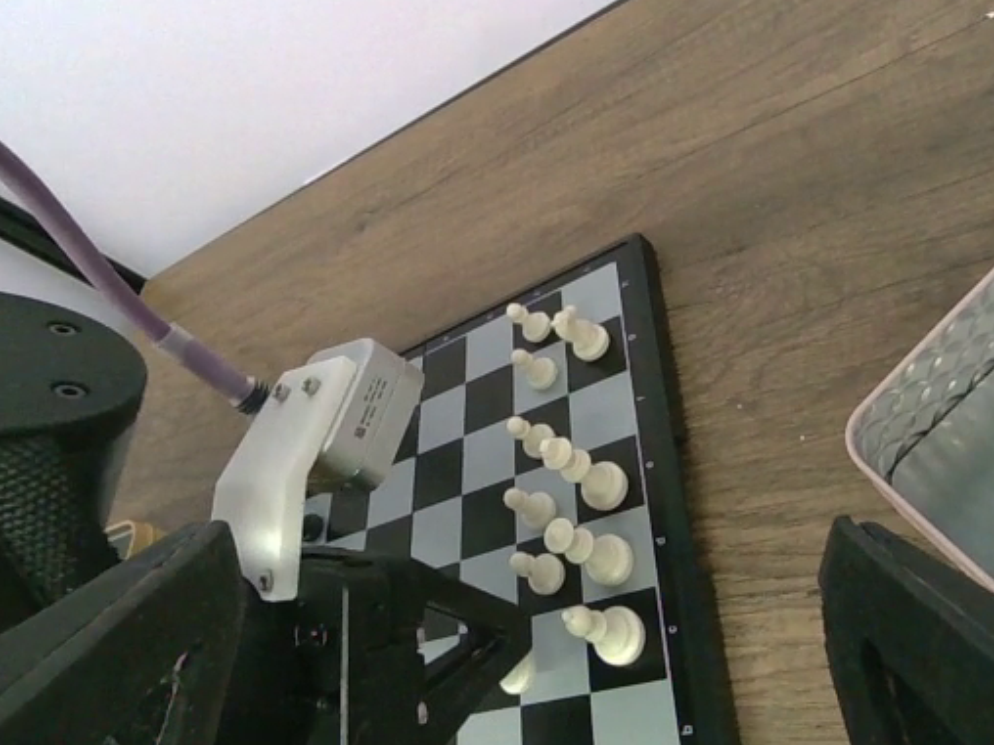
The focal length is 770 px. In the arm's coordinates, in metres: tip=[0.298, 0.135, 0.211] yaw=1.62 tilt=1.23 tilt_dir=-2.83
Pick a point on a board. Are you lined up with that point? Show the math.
Board: at (662, 710)
Spot straight below the gripper: below the image
Offset right in the image ≈ -0.079 m
Offset up in the image ≈ 0.024 m
Image right, in the arm's axes = (cos(yaw), sin(yaw)) = (cos(1.62), sin(1.62)) = (-0.049, 0.999)
Image up, in the arm's axes = (-sin(yaw), cos(yaw)) = (-0.999, -0.049)
Move = offset right × image right + offset up × image up = -0.079 × (-0.049, 0.999) + 0.024 × (-0.999, -0.049) = (-0.020, -0.080) m
Target = tip + move = (0.298, 0.135) + (-0.020, -0.080) = (0.278, 0.055) m
Length of the move = √((-0.020)² + (-0.080)²) = 0.082 m
Lined up (within 0.02 m)? 0.082 ≥ 0.02, so no
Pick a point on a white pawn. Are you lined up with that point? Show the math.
White pawn: at (619, 632)
Spot straight below the gripper: below the image
Offset right in the image ≈ -0.089 m
Offset up in the image ≈ 0.049 m
Image right, in the arm's axes = (cos(yaw), sin(yaw)) = (cos(1.62), sin(1.62)) = (-0.049, 0.999)
Image up, in the arm's axes = (-sin(yaw), cos(yaw)) = (-0.999, -0.049)
Move = offset right × image right + offset up × image up = -0.089 × (-0.049, 0.999) + 0.049 × (-0.999, -0.049) = (-0.045, -0.091) m
Target = tip + move = (0.298, 0.135) + (-0.045, -0.091) = (0.253, 0.044) m
Length of the move = √((-0.045)² + (-0.091)²) = 0.102 m
Lined up (within 0.02 m)? 0.102 ≥ 0.02, so no
